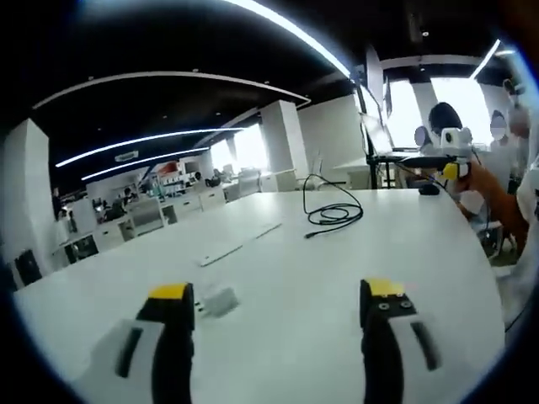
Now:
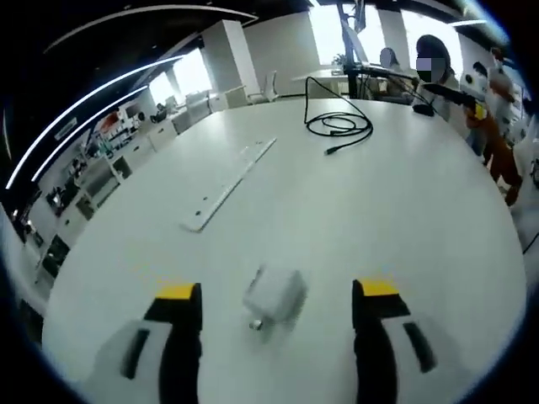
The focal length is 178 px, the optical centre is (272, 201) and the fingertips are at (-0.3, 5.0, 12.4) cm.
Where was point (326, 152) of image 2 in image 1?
[305, 237]
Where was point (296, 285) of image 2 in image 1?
[228, 295]
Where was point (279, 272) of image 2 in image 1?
[222, 284]
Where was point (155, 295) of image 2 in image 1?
[148, 295]
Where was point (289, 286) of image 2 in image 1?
[221, 293]
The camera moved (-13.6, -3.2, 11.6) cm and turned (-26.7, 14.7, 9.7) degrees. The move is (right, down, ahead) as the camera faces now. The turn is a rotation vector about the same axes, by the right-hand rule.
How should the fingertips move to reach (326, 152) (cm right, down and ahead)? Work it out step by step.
Same point in image 1: (305, 237)
Lens distortion: small
Without the rotation = (305, 237) rotated by (26.7, -14.7, -9.7) degrees = (257, 150)
Disparity in x = 257 - 326 = -69 px
Pixels from centre = 257 - 272 = -15 px
Depth = (focal length × move right - pixels from centre × move ahead) / disparity = (178 × (-13.6) - (-15) × 11.6) / (-69) = (-2420.8 - (-174)) / (-69) = -2246.8 / (-69) = 32.6 cm
Right of the camera ≈ 10.4 cm
Down from the camera ≈ -9.5 cm
From the fingertips = (right, down, depth) - fingertips = (10.4, -9.5, 32.6) - (-0.3, 5.0, 12.4) = (10.7, -14.5, 20.2) cm
Between the fingers? no
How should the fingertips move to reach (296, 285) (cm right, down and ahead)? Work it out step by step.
Same point in image 1: (228, 295)
Lens distortion: large, but it has little effect on this depth
Without the rotation = (228, 295) rotated by (26.7, -14.7, -9.7) degrees = (194, 218)
Disparity in x = 194 - 296 = -102 px
Pixels from centre = 194 - 272 = -78 px
Depth = (focal length × move right - pixels from centre × move ahead) / disparity = (178 × (-13.6) - (-78) × 11.6) / (-102) = (-2420.8 - (-904.8)) / (-102) = -1516 / (-102) = 14.9 cm
Right of the camera ≈ 2.2 cm
Down from the camera ≈ 7.7 cm
From the fingertips = (right, down, depth) - fingertips = (2.2, 7.7, 14.9) - (-0.3, 5.0, 12.4) = (2.5, 2.7, 2.5) cm
Between the fingers? no
